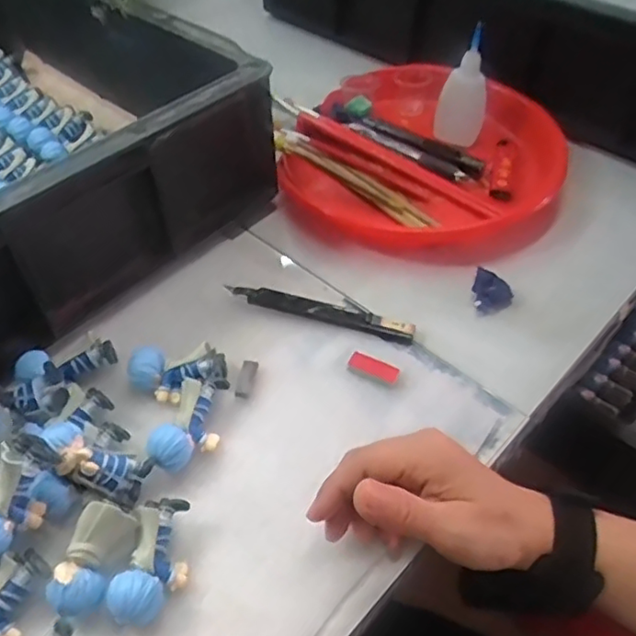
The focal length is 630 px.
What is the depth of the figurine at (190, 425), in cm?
39.0
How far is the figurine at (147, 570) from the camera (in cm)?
33.3
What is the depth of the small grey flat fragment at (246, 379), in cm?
42.3
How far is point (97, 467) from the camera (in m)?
0.339
